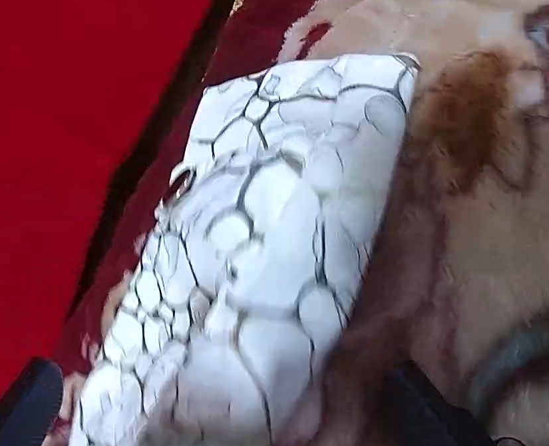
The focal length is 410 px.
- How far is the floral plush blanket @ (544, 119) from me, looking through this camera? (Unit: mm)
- Around 96 millimeters.
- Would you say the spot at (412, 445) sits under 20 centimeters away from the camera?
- Yes.
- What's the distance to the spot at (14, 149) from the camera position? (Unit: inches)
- Around 12.1 inches.
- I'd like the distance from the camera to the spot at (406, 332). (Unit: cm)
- Around 11.2 centimeters.
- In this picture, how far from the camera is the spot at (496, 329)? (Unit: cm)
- Around 9.4 centimeters.
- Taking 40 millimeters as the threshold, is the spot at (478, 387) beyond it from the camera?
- Yes.
